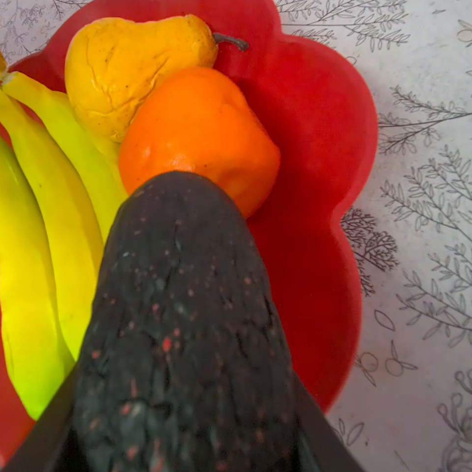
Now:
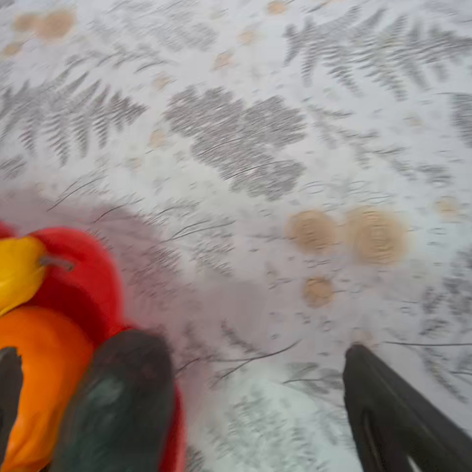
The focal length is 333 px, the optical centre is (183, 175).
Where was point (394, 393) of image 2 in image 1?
on the gripper
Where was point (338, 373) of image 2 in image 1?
out of view
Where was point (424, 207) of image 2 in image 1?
out of view
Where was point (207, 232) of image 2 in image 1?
[369, 5]
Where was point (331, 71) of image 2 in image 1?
out of view
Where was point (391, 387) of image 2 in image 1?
on the gripper
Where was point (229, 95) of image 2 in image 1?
out of view
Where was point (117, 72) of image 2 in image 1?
out of view
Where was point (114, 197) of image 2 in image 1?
out of view
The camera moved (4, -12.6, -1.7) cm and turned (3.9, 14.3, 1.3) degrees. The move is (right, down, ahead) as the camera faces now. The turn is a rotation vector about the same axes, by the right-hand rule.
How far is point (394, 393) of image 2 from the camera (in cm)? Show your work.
Match in image 1: it moves with the camera, so can't triangulate
Depth ~ 7.3 cm
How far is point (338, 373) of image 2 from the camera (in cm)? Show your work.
Match in image 1: out of view, so can't triangulate
Depth ~ 20.2 cm
